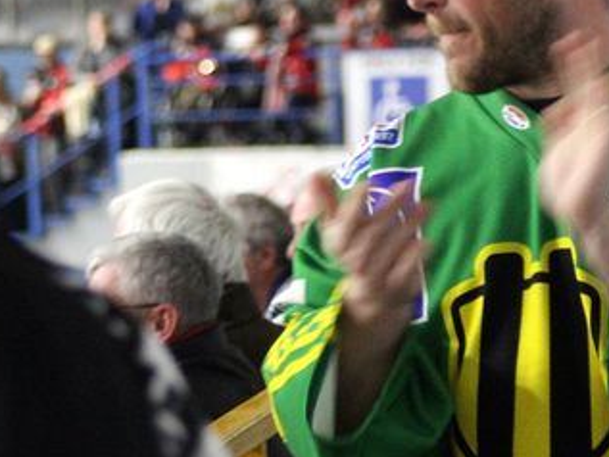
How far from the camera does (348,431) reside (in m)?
2.72

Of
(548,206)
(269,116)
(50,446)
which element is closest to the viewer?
(50,446)

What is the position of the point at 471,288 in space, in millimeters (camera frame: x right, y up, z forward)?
(187, -68, 2799)

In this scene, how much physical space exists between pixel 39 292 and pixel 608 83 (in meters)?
1.16

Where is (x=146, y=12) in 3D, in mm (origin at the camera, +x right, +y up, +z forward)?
(-1612, 2215, 25805)

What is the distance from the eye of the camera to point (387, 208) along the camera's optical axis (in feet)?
8.19

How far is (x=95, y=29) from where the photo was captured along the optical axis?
86.6 feet

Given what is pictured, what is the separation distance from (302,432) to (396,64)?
46.5ft

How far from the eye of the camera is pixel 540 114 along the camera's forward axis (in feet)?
9.31

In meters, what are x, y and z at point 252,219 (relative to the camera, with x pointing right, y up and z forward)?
(-0.14, 0.02, 6.72)

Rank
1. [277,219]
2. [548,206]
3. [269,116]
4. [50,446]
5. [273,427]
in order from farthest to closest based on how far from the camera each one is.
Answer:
[269,116] → [277,219] → [273,427] → [548,206] → [50,446]

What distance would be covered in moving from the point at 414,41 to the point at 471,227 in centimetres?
1936

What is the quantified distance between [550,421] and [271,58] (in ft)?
60.9

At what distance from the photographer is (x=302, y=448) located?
2.77 metres

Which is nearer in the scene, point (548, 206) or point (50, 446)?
point (50, 446)

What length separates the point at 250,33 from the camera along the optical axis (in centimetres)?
2335

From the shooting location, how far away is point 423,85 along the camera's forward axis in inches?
654

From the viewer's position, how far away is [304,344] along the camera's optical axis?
9.02 ft

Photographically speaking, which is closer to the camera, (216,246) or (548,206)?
(548,206)

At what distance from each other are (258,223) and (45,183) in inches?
626

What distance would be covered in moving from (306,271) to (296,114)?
1818 centimetres

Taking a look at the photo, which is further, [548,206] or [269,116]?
[269,116]

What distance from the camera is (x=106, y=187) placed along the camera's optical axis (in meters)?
22.4
